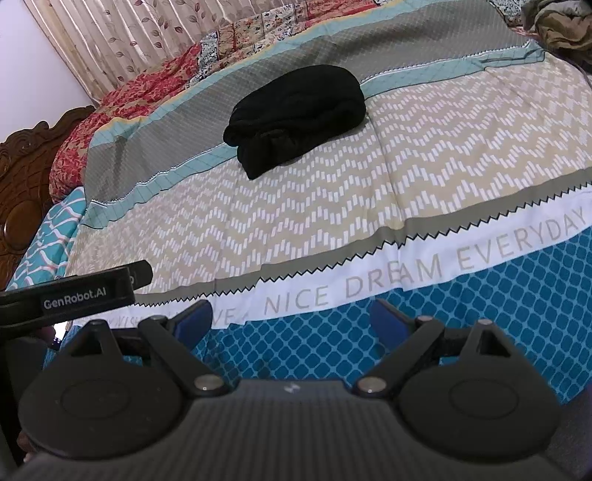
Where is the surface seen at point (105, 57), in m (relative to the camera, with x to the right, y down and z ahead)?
(-1.001, -0.987, 0.984)

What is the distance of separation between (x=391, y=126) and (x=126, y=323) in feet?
1.44

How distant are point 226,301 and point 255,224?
0.10 m

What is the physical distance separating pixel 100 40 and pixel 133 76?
1.041 ft

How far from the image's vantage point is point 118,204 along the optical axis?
65.4cm

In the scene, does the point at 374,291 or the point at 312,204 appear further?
the point at 312,204

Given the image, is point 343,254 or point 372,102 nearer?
point 343,254

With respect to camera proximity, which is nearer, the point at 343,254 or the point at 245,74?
the point at 343,254

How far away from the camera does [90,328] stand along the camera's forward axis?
0.238ft

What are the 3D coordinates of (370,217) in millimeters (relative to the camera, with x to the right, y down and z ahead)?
(74, -22, 249)

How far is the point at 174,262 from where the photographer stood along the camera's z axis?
1.184 feet

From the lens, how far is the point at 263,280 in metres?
0.27

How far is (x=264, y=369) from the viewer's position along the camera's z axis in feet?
0.68

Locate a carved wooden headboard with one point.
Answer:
[26,177]

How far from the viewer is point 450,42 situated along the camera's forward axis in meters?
0.39

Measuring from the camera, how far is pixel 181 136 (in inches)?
25.71

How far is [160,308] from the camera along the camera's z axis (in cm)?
31.5

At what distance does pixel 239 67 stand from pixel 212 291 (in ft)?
1.89
